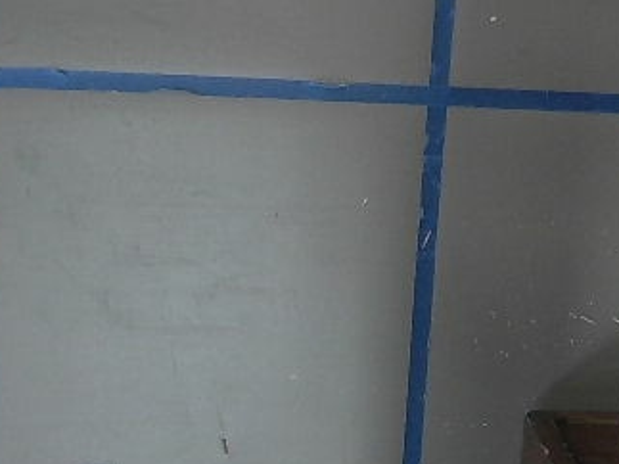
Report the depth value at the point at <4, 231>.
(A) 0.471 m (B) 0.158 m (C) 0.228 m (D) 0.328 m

A

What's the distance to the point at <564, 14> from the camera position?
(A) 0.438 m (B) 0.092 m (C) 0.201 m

A

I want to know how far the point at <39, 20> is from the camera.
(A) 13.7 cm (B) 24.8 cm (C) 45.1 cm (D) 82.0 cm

C

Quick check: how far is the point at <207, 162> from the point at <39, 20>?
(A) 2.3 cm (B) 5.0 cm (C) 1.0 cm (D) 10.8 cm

D

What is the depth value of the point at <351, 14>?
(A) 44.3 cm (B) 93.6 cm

A

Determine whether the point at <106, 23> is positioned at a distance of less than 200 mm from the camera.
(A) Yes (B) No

B

